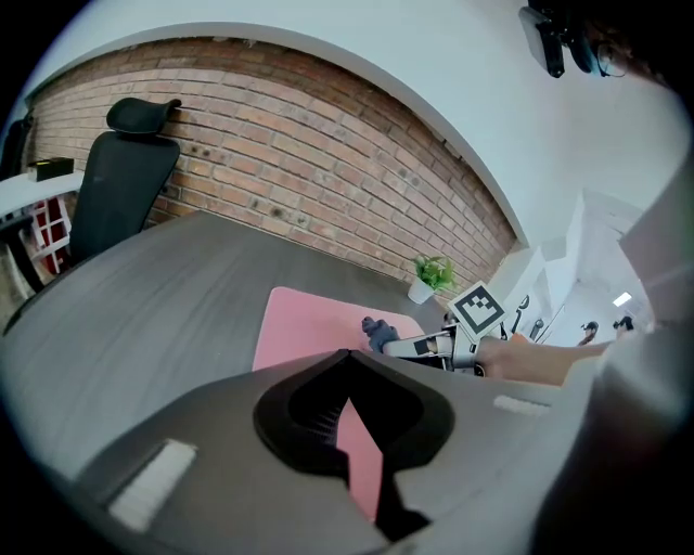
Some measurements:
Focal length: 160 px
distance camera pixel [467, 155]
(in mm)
518 millimeters
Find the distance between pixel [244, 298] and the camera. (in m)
0.274 meters
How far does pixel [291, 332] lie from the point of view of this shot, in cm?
26.5 centimeters
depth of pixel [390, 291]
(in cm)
66.0 centimeters
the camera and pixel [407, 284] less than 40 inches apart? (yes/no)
yes
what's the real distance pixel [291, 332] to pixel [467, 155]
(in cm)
89.4 centimeters
